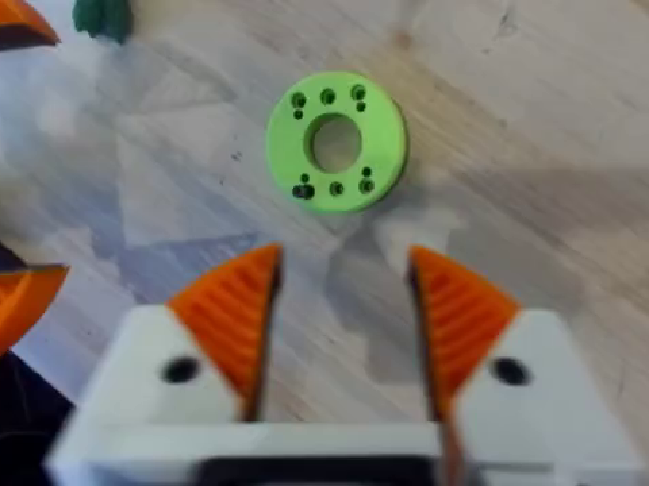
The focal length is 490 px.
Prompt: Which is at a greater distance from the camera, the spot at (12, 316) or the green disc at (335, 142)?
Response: the green disc at (335, 142)

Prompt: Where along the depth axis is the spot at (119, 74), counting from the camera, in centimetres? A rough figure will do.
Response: Roughly 36cm from the viewpoint.

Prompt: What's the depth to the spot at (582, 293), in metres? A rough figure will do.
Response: Around 0.30m.

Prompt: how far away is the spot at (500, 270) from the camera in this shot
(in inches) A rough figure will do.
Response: Maybe 12in.

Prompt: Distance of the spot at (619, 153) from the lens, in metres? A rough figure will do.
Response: Somewhere near 0.29m.

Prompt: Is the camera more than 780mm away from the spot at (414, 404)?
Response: nope

